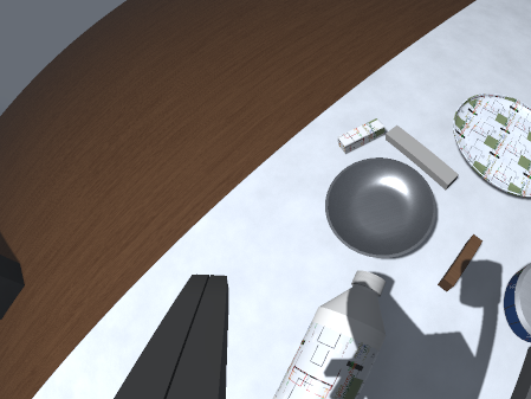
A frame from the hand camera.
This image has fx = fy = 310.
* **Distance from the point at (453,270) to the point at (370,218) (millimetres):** 108
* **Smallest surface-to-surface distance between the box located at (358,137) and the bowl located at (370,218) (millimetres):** 32
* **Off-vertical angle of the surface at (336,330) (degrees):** 78
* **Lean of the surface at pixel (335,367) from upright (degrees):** 81
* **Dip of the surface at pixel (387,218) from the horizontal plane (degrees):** 0
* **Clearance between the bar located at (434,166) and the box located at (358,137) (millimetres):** 6
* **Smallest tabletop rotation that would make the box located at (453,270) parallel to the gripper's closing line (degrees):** 47
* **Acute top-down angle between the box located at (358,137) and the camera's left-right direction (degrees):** 23
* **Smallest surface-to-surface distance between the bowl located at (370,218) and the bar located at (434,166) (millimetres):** 24
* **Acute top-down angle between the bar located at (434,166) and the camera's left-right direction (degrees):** 55
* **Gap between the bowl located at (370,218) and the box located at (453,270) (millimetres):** 39
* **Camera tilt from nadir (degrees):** 33
